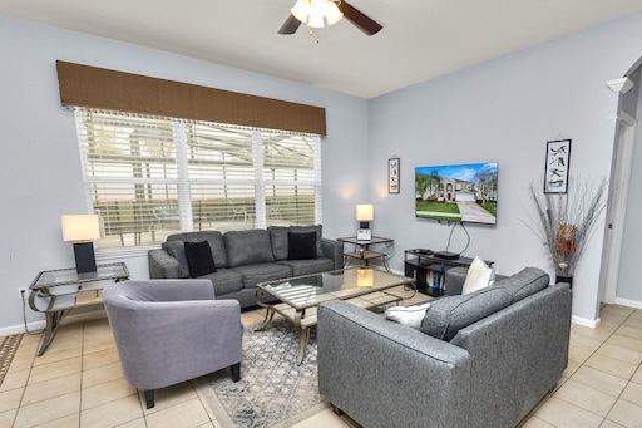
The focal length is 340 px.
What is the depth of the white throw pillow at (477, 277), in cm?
242.7
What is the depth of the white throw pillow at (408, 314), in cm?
178.7
